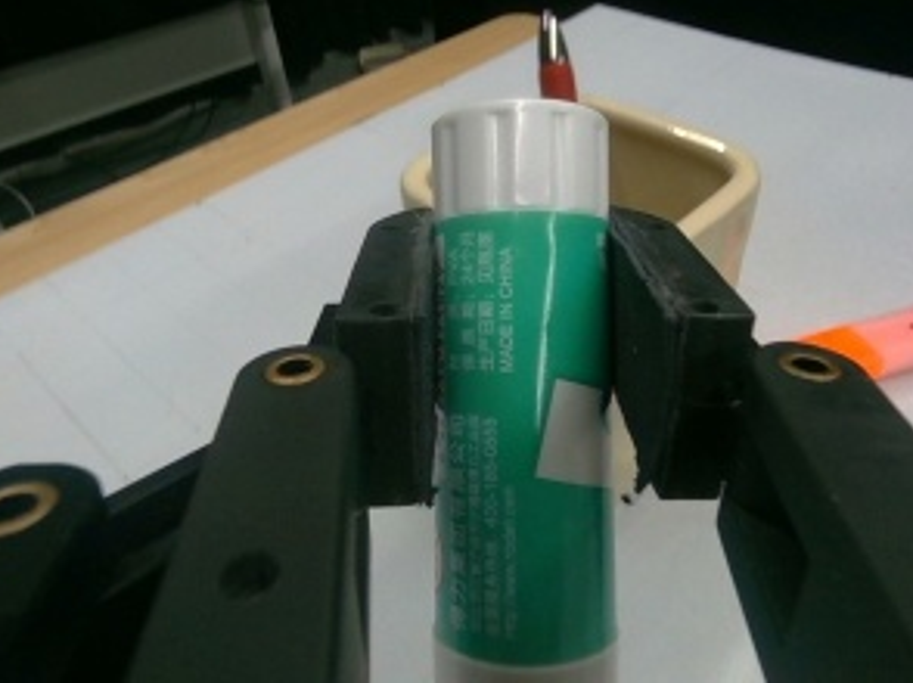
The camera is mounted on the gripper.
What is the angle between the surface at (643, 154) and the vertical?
1 deg
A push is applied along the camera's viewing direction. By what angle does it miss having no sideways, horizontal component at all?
46 deg
